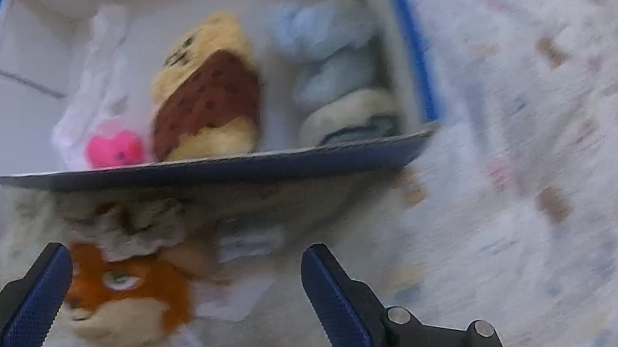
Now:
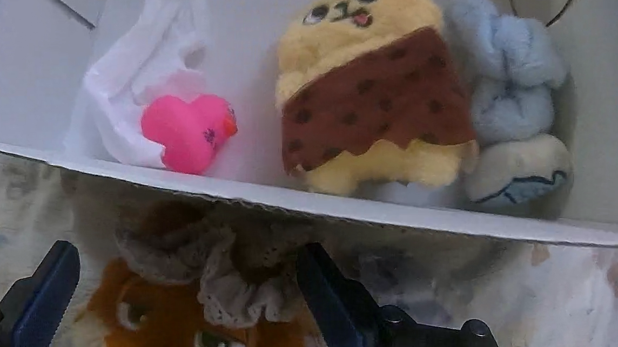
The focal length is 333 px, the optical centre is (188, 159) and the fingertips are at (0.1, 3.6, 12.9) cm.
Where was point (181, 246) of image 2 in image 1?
[95, 219]
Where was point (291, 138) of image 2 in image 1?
[153, 146]
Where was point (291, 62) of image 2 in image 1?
[154, 99]
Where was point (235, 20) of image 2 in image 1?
[142, 75]
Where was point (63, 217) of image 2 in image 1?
[54, 228]
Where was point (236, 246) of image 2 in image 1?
[125, 214]
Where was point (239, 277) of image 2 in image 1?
[122, 231]
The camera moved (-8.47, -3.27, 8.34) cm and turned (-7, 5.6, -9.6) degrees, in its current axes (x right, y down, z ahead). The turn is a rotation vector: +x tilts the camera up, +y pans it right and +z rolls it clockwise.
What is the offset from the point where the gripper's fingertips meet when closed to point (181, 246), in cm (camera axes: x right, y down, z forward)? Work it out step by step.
Match in image 1: (95, 219)
Lens distortion: small
Corrected for the turn = (95, 219) rotated by (7, -5.6, 9.6) degrees = (55, 160)
Shift in x = 55 − 181 = -126 px
Pixels from centre = 55 − 188 = -133 px
Depth = (focal length × move right − pixels from centre × move ahead) ÷ shift = (333 × (-8.47) − (-133) × 8.34) ÷ (-126) = (-2820.51 − (-1109.22)) ÷ (-126) = -1711.29 ÷ (-126) = 13.6 cm
Right of the camera = (x − centre x) × depth ÷ focal length = (181 − 188) × 13.6 ÷ 333 = -0.3 cm
Down from the camera = (y − centre y) × depth ÷ focal length = (246 − 159) × 13.6 ÷ 333 = 3.6 cm
From the fingertips = (right, down, depth) − fingertips = (-0.3, 3.6, 13.6) − (0.1, 3.6, 12.9) = (-0.4, 0.0, 0.7) cm
Between the fingers? maybe
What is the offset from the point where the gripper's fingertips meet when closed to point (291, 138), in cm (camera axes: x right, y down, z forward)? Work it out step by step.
Match in image 1: (153, 146)
Lens distortion: small
Corrected for the turn = (153, 146) rotated by (7, -5.6, 9.6) degrees = (125, 96)
Shift in x = 125 − 291 = -166 px
Pixels from centre = 125 − 188 = -63 px
Depth = (focal length × move right − pixels from centre × move ahead) ÷ shift = (333 × (-8.47) − (-63) × 8.34) ÷ (-166) = (-2820.51 − (-525.42)) ÷ (-166) = -2295.09 ÷ (-166) = 13.8 cm
Right of the camera ≈ 4.5 cm
Down from the camera ≈ -0.9 cm
From the fingertips = (right, down, depth) − fingertips = (4.5, -0.9, 13.8) − (0.1, 3.6, 12.9) = (4.4, -4.5, 0.9) cm
Between the fingers? no
